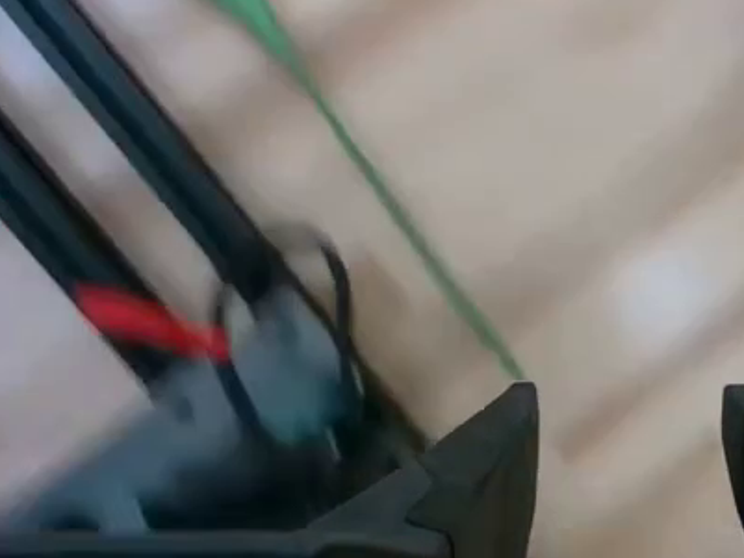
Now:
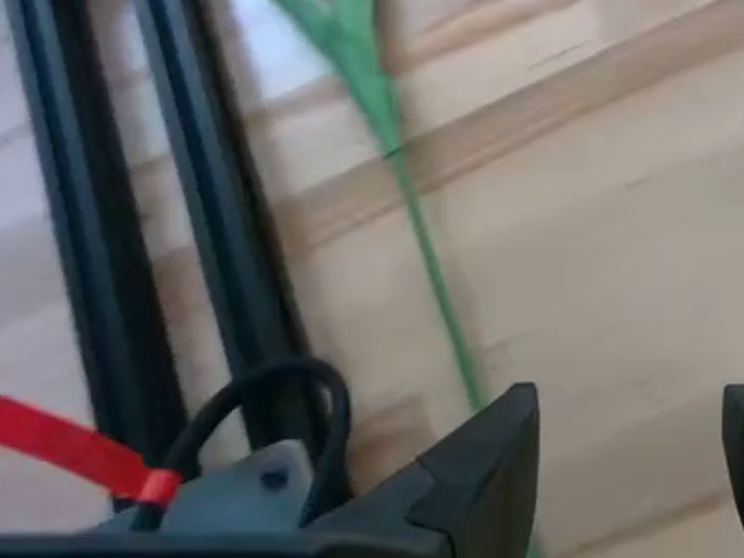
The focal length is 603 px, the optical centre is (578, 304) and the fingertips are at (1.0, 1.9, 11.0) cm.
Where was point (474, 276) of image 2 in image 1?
[380, 141]
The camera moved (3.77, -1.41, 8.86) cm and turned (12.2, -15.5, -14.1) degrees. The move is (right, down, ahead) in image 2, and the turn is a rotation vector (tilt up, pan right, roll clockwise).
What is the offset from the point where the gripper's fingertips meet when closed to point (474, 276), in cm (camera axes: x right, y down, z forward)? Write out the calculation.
Same point in image 1: (380, 141)
Lens distortion: small
Corrected for the turn = (380, 141) rotated by (-12.2, 15.5, 14.1) degrees = (579, 256)
Parallax in x = 579 - 474 = 105 px
Pixels from centre = 579 - 578 = 1 px
Depth = (focal length * move right - pixels from centre * move ahead) / parallax = (603 * 3.77 - 1 * 8.86) / 105 = (2273.31 - 8.86) / 105 = 2264.45 / 105 = 21.6 cm
Right of the camera = (x - centre x) * depth / focal length = (474 - 578) * 21.6 / 603 = -3.7 cm
Down from the camera = (y - centre y) * depth / focal length = (276 - 304) * 21.6 / 603 = -1.0 cm
From the fingertips = (right, down, depth) - fingertips = (-3.7, -1.0, 21.6) - (1.0, 1.9, 11.0) = (-4.7, -2.9, 10.6) cm
If I closed now, would that point be between the fingertips? no
